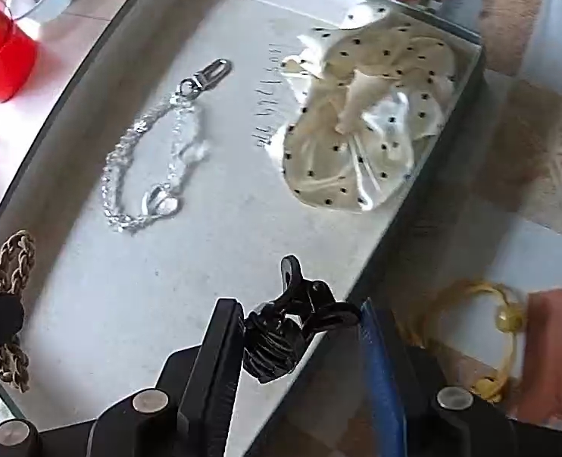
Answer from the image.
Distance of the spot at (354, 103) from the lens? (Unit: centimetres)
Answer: 19.3 centimetres.
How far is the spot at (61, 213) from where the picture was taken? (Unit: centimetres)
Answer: 27.8 centimetres.
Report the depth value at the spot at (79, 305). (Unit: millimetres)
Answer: 258 millimetres.
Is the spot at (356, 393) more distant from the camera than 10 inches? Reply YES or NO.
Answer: NO.
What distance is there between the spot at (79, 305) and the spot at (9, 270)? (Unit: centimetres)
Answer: 7.8 centimetres.
